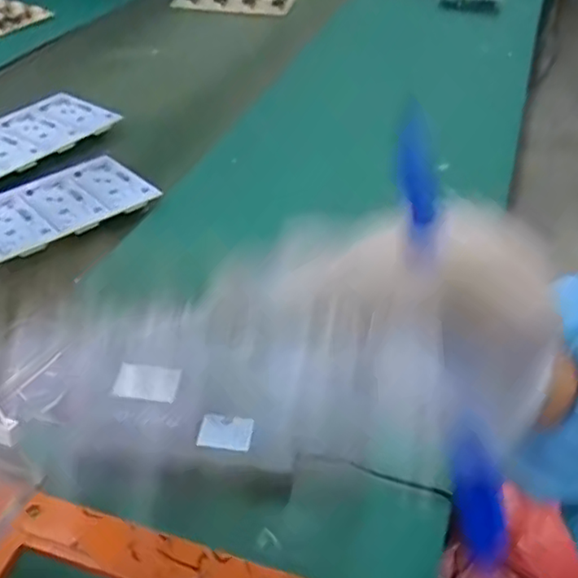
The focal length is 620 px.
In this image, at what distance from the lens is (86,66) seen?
947 mm

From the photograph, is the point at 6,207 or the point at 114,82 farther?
the point at 114,82

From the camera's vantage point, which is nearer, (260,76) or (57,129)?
(57,129)

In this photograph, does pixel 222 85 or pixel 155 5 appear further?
pixel 155 5

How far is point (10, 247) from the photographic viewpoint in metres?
0.59

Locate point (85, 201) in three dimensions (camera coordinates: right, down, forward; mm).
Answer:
(-211, -90, 643)

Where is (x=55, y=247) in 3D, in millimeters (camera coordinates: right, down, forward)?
(-230, -40, 611)

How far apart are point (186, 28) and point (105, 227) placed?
62.7 cm

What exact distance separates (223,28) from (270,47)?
94 millimetres

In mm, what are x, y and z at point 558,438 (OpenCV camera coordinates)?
(116, 64, 264)

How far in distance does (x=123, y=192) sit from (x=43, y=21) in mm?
661

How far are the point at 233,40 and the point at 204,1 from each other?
15.2 cm

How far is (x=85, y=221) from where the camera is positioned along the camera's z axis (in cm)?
62.3

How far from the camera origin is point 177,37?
1074mm

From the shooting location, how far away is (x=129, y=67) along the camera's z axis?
963 mm

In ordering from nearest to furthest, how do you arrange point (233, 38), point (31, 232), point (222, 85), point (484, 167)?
point (31, 232) → point (222, 85) → point (484, 167) → point (233, 38)

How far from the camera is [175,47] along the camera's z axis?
103.7cm

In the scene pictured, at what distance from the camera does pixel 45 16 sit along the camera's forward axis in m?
1.14

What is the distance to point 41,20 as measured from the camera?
3.738ft

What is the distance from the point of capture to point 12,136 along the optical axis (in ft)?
2.50

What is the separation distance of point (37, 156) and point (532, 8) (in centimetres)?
98.9

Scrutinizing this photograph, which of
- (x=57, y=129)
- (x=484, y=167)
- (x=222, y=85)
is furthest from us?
(x=484, y=167)

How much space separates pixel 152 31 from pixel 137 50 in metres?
0.08
